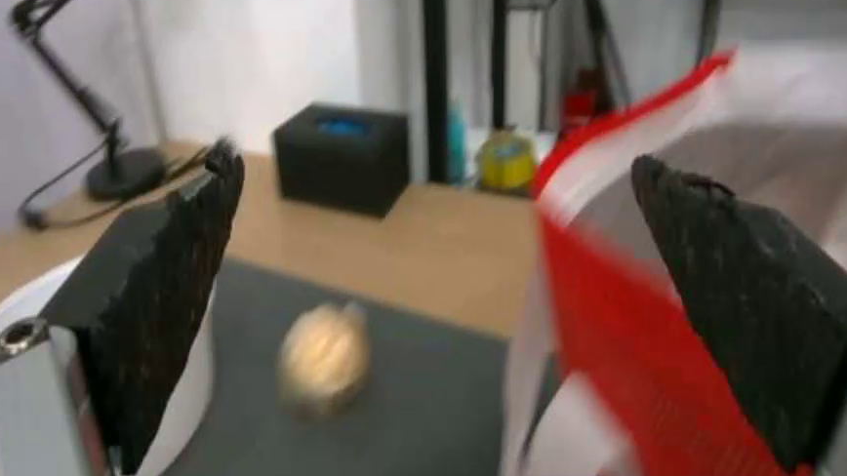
**Give an estimate of the overall length of the black tissue box. Answer in inches. Digits only.**
8.7

**What distance separates the black tissue box from the camera, in inches? Digits only.**
29.1

